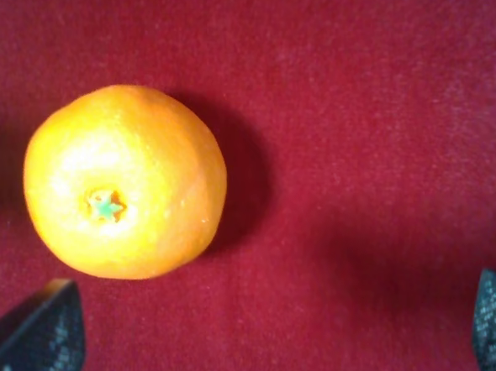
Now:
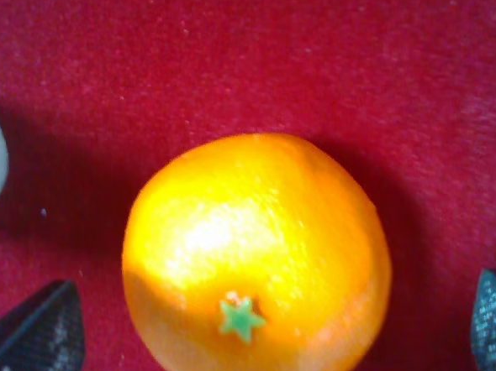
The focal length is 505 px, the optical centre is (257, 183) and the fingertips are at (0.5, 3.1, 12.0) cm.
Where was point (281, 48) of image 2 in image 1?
[136, 27]
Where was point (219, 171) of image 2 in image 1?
[80, 110]
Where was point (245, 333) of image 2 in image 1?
[110, 218]
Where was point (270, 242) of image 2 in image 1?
[116, 151]
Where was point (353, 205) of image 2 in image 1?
[180, 123]
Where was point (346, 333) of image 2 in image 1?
[183, 211]
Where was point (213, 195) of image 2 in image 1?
[75, 126]
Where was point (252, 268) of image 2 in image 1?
[107, 171]
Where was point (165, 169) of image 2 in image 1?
[47, 119]
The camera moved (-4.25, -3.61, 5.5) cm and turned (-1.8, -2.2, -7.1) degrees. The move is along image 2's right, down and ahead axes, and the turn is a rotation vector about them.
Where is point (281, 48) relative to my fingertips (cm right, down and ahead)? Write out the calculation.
Same point in image 1: (136, 27)
Lens distortion: small
Corrected for the turn = (136, 27) rotated by (1.8, 2.2, 7.1) degrees = (176, -2)
Parallax in x = 176 - 281 = -105 px
Pixels from centre = 176 - 257 = -81 px
Depth = (focal length * move right - pixels from centre * move ahead) / parallax = (505 * (-4.25) - (-81) * 5.5) / (-105) = (-2146.25 - (-445.5)) / (-105) = -1700.75 / (-105) = 16.2 cm
Right of the camera = (x - centre x) * depth / focal length = (281 - 257) * 16.2 / 505 = 0.8 cm
Down from the camera = (y - centre y) * depth / focal length = (48 - 183) * 16.2 / 505 = -4.3 cm
From the fingertips = (right, down, depth) - fingertips = (0.8, -4.3, 16.2) - (0.5, 3.1, 12.0) = (0.3, -7.4, 4.2) cm
Between the fingers? no
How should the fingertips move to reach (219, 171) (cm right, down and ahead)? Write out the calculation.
Same point in image 1: (80, 110)
Lens distortion: small
Corrected for the turn = (80, 110) rotated by (1.8, 2.2, 7.1) degrees = (112, 75)
Parallax in x = 112 - 219 = -107 px
Pixels from centre = 112 - 257 = -145 px
Depth = (focal length * move right - pixels from centre * move ahead) / parallax = (505 * (-4.25) - (-145) * 5.5) / (-107) = (-2146.25 - (-797.5)) / (-107) = -1348.75 / (-107) = 12.6 cm
Right of the camera = (x - centre x) * depth / focal length = (219 - 257) * 12.6 / 505 = -0.9 cm
Down from the camera = (y - centre y) * depth / focal length = (171 - 183) * 12.6 / 505 = -0.3 cm
From the fingertips = (right, down, depth) - fingertips = (-0.9, -0.3, 12.6) - (0.5, 3.1, 12.0) = (-1.4, -3.4, 0.6) cm
Between the fingers? no
